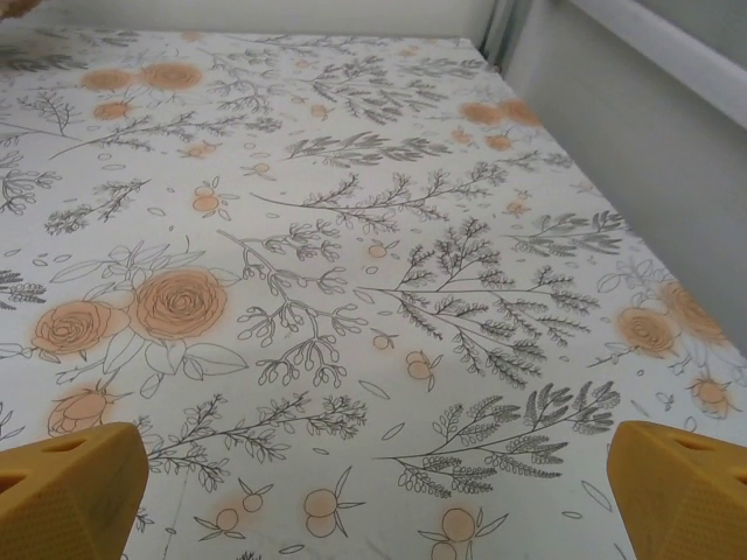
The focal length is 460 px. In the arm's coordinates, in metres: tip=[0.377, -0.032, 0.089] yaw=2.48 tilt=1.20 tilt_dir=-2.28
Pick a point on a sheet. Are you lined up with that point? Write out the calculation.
Sheet: at (318, 259)
Spot straight below the gripper: (349, 538)
Gap right in the image ≈ -0.020 m
Gap up in the image ≈ 0.123 m
Image right, in the arm's axes = (cos(yaw), sin(yaw)) = (cos(2.48), sin(2.48)) = (-0.789, 0.614)
Image up, in the arm's axes = (-sin(yaw), cos(yaw)) = (-0.614, -0.789)
Move = gap right × image right + gap up × image up = -0.020 × (-0.789, 0.614) + 0.123 × (-0.614, -0.789) = (-0.060, -0.109) m
Goal = tip + move = (0.377, -0.032) + (-0.060, -0.109) = (0.317, -0.141) m
Length of the move = √((-0.060)² + (-0.109)²) = 0.124 m
Lined up (within 0.02 m)? 0.124 ≥ 0.02, so no
